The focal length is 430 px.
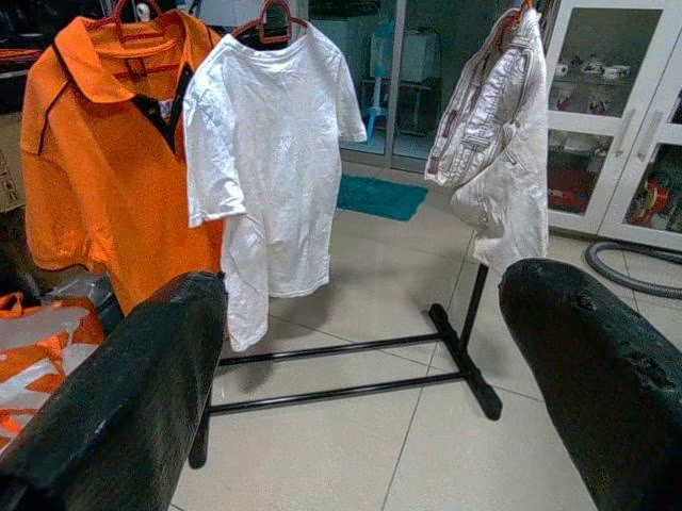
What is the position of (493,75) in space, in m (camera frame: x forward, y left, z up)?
(0.710, -0.255, 0.291)

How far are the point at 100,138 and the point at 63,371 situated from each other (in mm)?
476

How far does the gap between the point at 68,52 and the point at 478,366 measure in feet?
3.37

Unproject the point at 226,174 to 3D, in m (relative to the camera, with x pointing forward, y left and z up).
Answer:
(0.619, 0.162, 0.111)

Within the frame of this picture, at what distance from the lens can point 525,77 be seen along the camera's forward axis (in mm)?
663

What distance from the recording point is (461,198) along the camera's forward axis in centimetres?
78.6

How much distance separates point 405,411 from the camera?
0.96m

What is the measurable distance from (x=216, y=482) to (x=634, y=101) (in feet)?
5.01

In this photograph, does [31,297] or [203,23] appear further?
[31,297]

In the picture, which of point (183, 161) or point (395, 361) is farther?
point (395, 361)

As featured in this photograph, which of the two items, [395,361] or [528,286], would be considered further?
[395,361]

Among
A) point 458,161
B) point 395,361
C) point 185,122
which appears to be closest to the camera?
point 185,122

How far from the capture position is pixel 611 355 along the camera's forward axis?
67mm

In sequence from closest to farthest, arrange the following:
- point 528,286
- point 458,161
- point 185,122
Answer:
point 528,286 → point 185,122 → point 458,161

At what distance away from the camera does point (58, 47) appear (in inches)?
21.45

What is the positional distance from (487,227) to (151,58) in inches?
23.42

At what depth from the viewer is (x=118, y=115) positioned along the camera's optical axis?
0.62m

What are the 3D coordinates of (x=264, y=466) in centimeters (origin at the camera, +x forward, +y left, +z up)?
(86.4, 15.0, -43.3)

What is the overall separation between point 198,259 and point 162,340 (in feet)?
2.55

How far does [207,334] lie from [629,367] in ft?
0.24

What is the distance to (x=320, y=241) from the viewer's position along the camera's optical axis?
920 millimetres

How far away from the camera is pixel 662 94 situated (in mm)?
1272

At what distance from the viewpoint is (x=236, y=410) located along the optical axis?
3.124 feet
